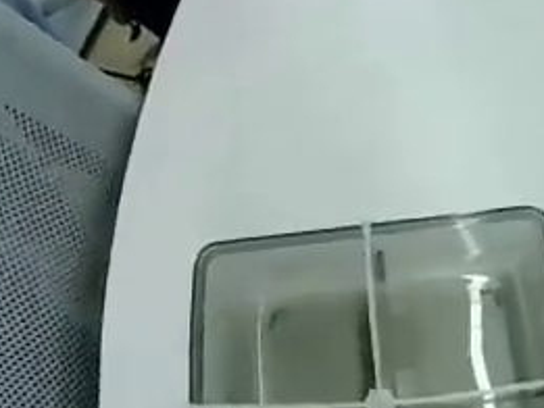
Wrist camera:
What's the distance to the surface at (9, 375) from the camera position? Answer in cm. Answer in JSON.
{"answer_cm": 18.7}
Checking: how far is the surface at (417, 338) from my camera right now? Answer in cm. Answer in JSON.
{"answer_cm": 14.9}
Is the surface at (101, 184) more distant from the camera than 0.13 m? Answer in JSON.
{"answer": true}
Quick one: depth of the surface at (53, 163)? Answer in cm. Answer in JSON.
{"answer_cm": 23.6}
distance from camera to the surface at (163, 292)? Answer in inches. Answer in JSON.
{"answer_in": 7.7}
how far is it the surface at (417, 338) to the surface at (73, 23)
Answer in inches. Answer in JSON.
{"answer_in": 89.7}
